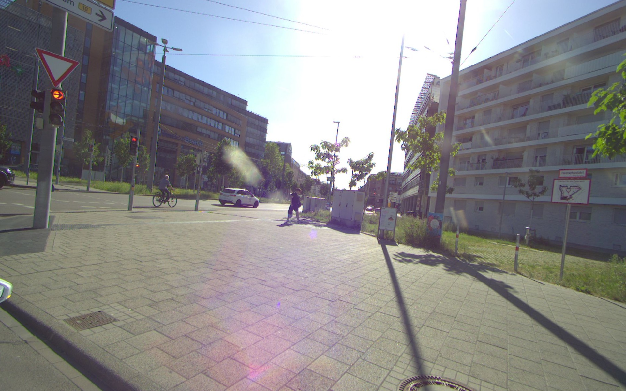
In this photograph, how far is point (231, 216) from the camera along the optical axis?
1615 centimetres

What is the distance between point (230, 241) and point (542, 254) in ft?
45.8

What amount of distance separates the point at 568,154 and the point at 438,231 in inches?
1164

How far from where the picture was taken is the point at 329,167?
2617 cm

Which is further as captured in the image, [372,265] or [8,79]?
[8,79]

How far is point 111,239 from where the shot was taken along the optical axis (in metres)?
7.18

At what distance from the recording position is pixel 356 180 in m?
32.3

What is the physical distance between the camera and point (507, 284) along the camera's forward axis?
21.9 feet

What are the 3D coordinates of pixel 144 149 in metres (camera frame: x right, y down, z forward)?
(-30.53, -9.54, 57.78)

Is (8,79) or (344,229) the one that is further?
(8,79)

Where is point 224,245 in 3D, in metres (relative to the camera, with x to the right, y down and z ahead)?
(-2.16, 0.96, 7.73)

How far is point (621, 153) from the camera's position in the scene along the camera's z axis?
870cm

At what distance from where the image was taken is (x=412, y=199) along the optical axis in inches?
2682

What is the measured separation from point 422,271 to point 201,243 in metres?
5.19

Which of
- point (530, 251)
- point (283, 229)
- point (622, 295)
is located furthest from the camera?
point (530, 251)

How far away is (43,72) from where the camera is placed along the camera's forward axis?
288 inches

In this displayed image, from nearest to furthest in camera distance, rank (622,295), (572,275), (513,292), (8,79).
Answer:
(513,292)
(622,295)
(572,275)
(8,79)

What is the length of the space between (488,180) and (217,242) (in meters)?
39.9

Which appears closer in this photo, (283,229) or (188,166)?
(283,229)

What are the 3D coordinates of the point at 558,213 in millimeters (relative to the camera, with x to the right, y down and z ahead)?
(24416, 925, 32255)

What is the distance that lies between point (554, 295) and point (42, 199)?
18.7 m

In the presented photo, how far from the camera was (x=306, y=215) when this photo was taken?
2355 centimetres

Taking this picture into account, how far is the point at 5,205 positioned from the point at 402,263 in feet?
44.0
